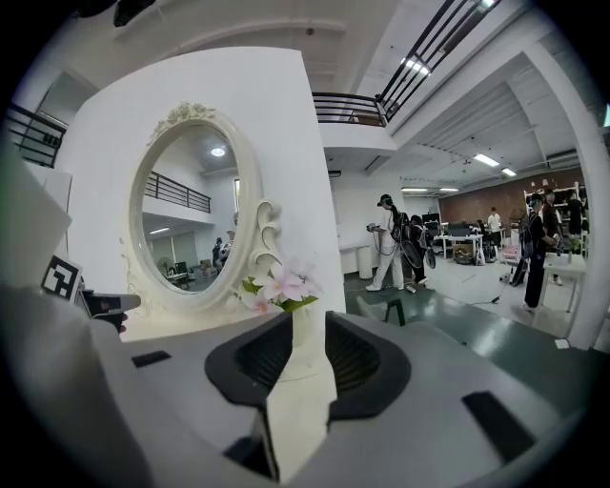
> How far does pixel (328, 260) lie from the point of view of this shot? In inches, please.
16.2 in
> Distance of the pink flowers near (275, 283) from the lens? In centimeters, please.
22.0 cm
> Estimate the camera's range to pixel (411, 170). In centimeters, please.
321.1 cm
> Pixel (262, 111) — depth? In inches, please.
14.4 in
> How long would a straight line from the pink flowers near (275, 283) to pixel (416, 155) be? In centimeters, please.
369.1 cm
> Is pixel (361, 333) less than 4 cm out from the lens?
No
